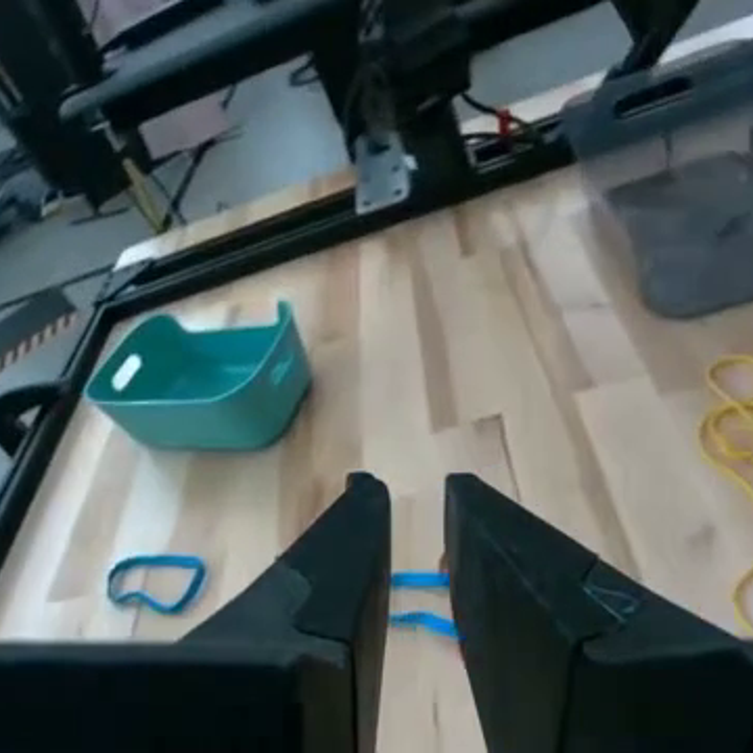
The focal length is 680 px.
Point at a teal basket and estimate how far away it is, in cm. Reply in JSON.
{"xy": [216, 369], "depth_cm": 55.0}
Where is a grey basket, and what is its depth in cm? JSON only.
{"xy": [733, 149], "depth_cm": 51.3}
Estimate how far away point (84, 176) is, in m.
3.58
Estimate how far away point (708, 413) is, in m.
0.35
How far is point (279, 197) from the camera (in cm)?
76.5
